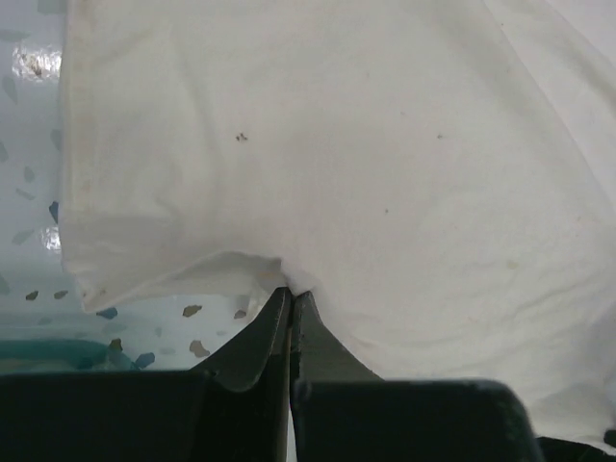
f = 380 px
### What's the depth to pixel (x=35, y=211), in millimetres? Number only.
238

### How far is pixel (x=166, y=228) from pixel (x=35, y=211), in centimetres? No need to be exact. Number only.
8

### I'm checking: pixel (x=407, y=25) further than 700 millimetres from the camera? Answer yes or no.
No.

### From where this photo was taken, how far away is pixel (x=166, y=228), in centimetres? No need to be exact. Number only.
27

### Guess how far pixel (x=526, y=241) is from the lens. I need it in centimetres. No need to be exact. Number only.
38

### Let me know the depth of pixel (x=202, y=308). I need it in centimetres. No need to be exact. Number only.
29

